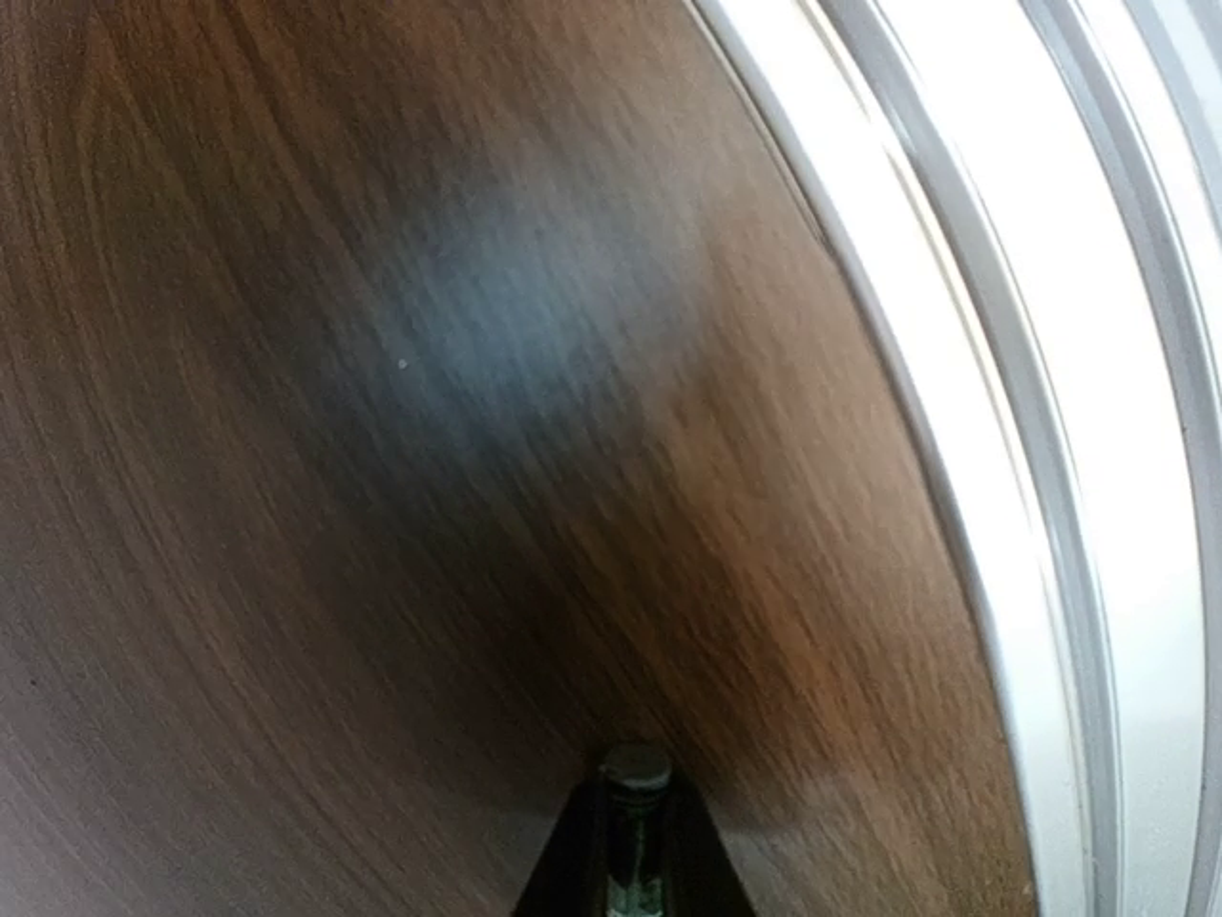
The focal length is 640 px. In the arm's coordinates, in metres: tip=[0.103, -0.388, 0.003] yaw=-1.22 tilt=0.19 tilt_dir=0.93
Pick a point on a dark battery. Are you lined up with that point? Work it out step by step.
Dark battery: at (636, 772)
Where the gripper would land: (634, 811)
Error right in the picture ~ 0.000 m
Error up in the picture ~ 0.013 m
Picture right, in the arm's axes = (cos(yaw), sin(yaw)) = (cos(-1.22), sin(-1.22)) = (0.344, -0.939)
Picture up, in the arm's axes = (-sin(yaw), cos(yaw)) = (0.939, 0.344)
Move = error right * picture right + error up * picture up = 0.000 * (0.344, -0.939) + 0.013 * (0.939, 0.344) = (0.012, 0.004) m
New position = tip + move = (0.103, -0.388) + (0.012, 0.004) = (0.115, -0.384) m
Distance to move = sqrt(0.012**2 + 0.004**2) = 0.013 m
Lined up (within 0.02 m)? 0.013 < 0.02, so yes
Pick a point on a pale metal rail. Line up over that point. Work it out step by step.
Pale metal rail: at (993, 383)
Where the gripper would land: (634, 811)
Error right in the picture ~ 0.044 m
Error up in the picture ~ 0.069 m
Picture right, in the arm's axes = (cos(yaw), sin(yaw)) = (cos(-1.22), sin(-1.22)) = (0.344, -0.939)
Picture up, in the arm's axes = (-sin(yaw), cos(yaw)) = (0.939, 0.344)
Move = error right * picture right + error up * picture up = 0.044 * (0.344, -0.939) + 0.069 * (0.939, 0.344) = (0.080, -0.018) m
New position = tip + move = (0.103, -0.388) + (0.080, -0.018) = (0.183, -0.406) m
Distance to move = sqrt(0.080**2 + (-0.018)**2) = 0.082 m
Lined up to begin with (within 0.02 m)? 0.082 >= 0.02, so no
